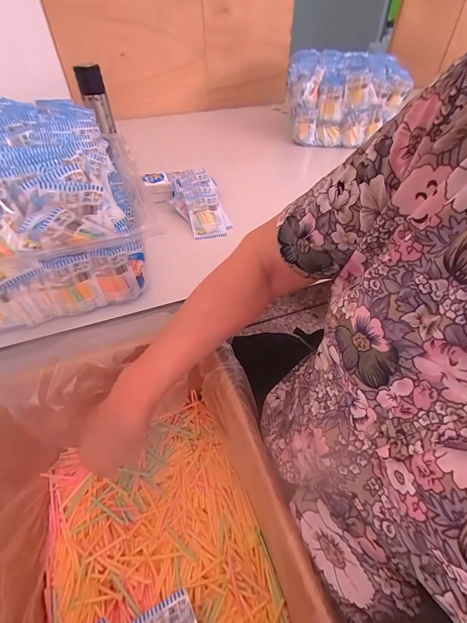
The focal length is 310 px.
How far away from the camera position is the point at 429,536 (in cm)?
17.2

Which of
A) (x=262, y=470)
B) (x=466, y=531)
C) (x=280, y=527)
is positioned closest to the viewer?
(x=466, y=531)

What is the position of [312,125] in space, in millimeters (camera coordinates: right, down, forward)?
(243, -569, 943)

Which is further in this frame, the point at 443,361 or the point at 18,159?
the point at 18,159

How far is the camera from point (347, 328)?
0.239m

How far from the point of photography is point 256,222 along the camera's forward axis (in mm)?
973

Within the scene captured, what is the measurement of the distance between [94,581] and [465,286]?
19.79 inches

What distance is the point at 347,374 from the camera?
9.39 inches

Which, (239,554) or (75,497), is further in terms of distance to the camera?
(75,497)

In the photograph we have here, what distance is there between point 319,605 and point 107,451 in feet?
0.814

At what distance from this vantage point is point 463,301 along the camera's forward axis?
0.546 feet

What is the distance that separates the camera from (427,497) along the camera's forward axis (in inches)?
6.95

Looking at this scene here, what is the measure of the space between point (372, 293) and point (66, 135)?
52.5 centimetres

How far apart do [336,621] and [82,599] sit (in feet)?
1.022

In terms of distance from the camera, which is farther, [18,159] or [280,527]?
[18,159]

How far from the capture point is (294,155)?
1006 mm

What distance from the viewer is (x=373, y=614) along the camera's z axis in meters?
0.219

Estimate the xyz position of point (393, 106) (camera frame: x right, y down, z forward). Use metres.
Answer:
(0.452, -0.580, 0.870)

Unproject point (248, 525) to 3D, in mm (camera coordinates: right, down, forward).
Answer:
(19, 272, 391)

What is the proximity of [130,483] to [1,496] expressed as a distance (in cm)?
17.5

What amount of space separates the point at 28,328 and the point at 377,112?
1023 millimetres

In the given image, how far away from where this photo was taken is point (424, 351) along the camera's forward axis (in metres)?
0.189

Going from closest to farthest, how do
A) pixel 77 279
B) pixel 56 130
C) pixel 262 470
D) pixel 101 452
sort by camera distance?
pixel 262 470 → pixel 101 452 → pixel 77 279 → pixel 56 130
